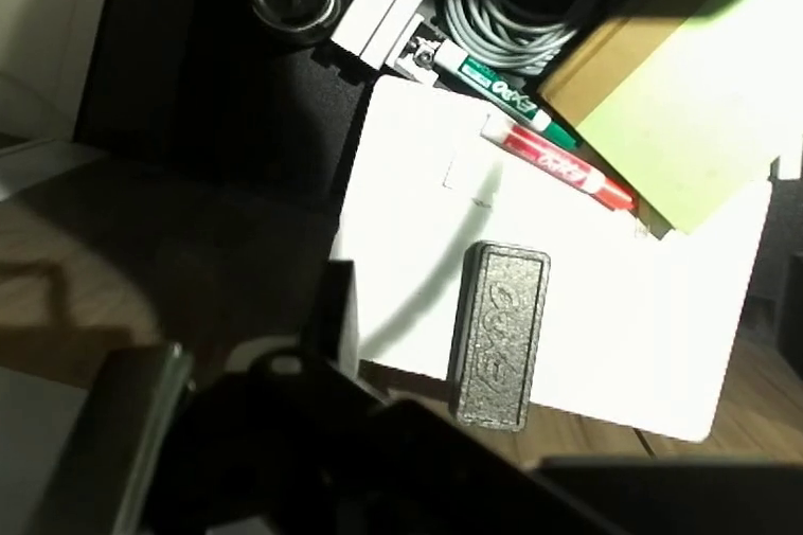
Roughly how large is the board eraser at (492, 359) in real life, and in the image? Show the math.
Actual size ≈ 13.3 cm
Edges: (483, 427), (509, 244)
Size in the image = √((509 − 483)² + (427 − 244)²) = 185 px
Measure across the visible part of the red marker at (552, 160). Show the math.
Actual size ≈ 12.3 cm
Edges: (486, 122), (634, 207)
Size in the image = √((634 − 486)² + (207 − 122)²) = 171 px
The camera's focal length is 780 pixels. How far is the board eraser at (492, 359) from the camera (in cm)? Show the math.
Depth = focal length × actual size ÷ size in the image = 780 × 13.3 ÷ 185 = 56.1 cm
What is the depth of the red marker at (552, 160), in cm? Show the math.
Depth = focal length × actual size ÷ size in the image = 780 × 12.3 ÷ 171 = 56.1 cm
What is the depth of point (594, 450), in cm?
91.0
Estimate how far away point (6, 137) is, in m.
1.533
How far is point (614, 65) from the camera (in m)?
0.530
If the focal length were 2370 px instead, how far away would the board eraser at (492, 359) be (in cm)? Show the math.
Depth = focal length × actual size ÷ size in the image = 2370 × 13.3 ÷ 185 = 170.4 cm
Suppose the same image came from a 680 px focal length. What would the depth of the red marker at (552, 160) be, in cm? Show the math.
Depth = focal length × actual size ÷ size in the image = 680 × 12.3 ÷ 171 = 48.9 cm
